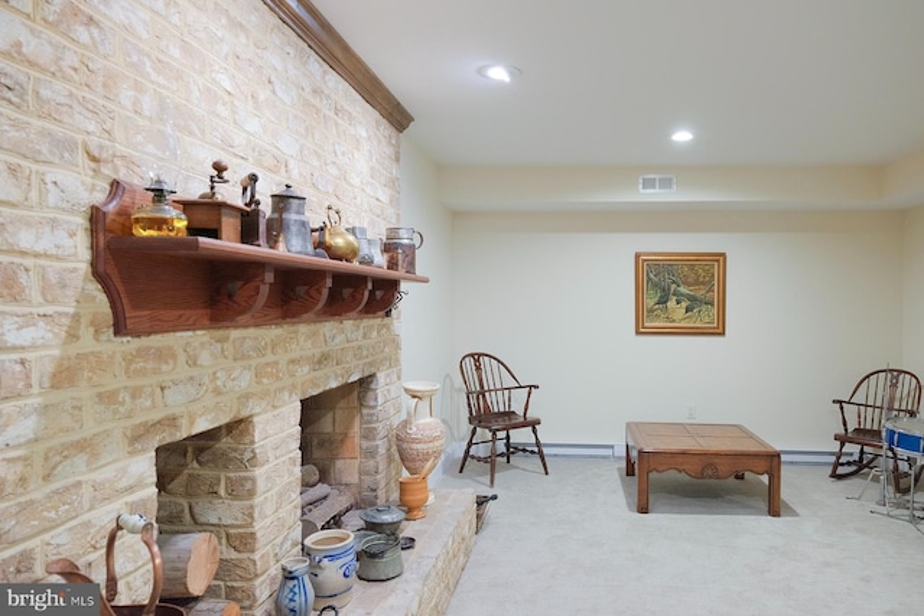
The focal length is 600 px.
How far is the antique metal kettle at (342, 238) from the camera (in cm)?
219.5
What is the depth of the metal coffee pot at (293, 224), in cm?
182.8
